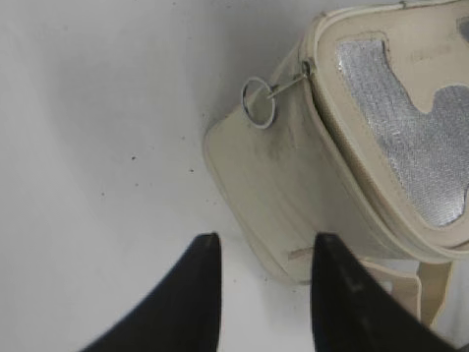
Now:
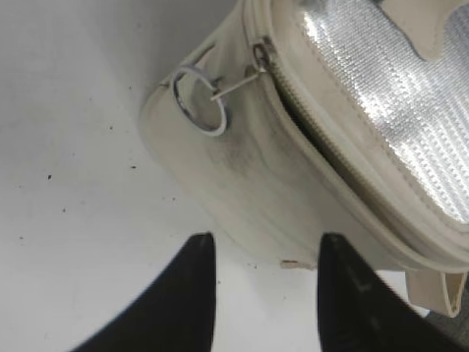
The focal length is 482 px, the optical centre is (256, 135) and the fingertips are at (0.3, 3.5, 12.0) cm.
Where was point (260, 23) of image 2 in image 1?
[309, 49]
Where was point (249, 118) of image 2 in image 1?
[290, 113]
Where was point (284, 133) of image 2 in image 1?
[311, 121]
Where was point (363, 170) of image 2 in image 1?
[359, 156]
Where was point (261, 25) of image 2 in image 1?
[309, 50]
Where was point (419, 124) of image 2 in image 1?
[407, 149]
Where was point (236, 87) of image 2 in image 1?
[286, 87]
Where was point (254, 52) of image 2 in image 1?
[302, 65]
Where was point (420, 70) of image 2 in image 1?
[413, 116]
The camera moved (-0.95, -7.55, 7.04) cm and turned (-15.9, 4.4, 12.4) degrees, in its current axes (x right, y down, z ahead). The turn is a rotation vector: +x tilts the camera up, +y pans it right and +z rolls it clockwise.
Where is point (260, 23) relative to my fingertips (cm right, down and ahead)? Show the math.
Match in image 1: (309, 49)
Lens distortion: small
Without the rotation = (309, 49) rotated by (15.9, -4.4, -12.4) degrees = (238, -105)
Shift in y = -105 - 23 = -128 px
Pixels from centre = -105 - 135 = -240 px
Depth = (focal length · move down - pixels from centre · move ahead) / shift = (482 · (-7.55) - (-240) · 7.04) / (-128) = (-3639.1 - (-1689.6)) / (-128) = -1949.5 / (-128) = 15.2 cm
Right of the camera = (x - centre x) · depth / focal length = (260 - 256) · 15.2 / 482 = 0.1 cm
Down from the camera = (y - centre y) · depth / focal length = (23 - 135) · 15.2 / 482 = -3.5 cm
From the fingertips = (right, down, depth) - fingertips = (0.1, -3.5, 15.2) - (0.3, 3.5, 12.0) = (-0.2, -7.0, 3.2) cm
Between the fingers? no
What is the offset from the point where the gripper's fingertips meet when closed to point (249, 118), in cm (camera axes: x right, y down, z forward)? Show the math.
Match in image 1: (290, 113)
Lens distortion: small
Without the rotation = (290, 113) rotated by (15.9, -4.4, -12.4) degrees = (233, -28)
Shift in y = -28 - 118 = -146 px
Pixels from centre = -28 - 135 = -163 px
Depth = (focal length · move down - pixels from centre · move ahead) / shift = (482 · (-7.55) - (-163) · 7.04) / (-146) = (-3639.1 - (-1147.52)) / (-146) = -2491.58 / (-146) = 17.1 cm
Right of the camera = (x - centre x) · depth / focal length = (249 - 256) · 17.1 / 482 = -0.2 cm
Down from the camera = (y - centre y) · depth / focal length = (118 - 135) · 17.1 / 482 = -0.6 cm
From the fingertips = (right, down, depth) - fingertips = (-0.2, -0.6, 17.1) - (0.3, 3.5, 12.0) = (-0.5, -4.1, 5.1) cm
Between the fingers? no
